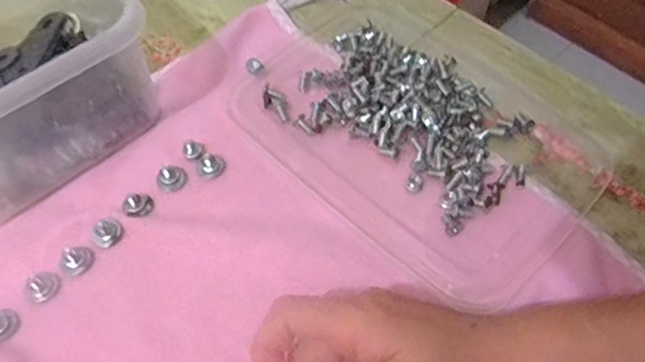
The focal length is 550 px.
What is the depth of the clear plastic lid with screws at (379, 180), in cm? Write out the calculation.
Endpoints: (246, 81), (537, 275)
Actual size ≈ 23.2 cm
Size in the image = √((537 - 246)² + (275 - 81)²) = 350 px
Distance from the camera = focal length · actual size / size in the image = 550 · 23.2 / 350 = 36.5 cm
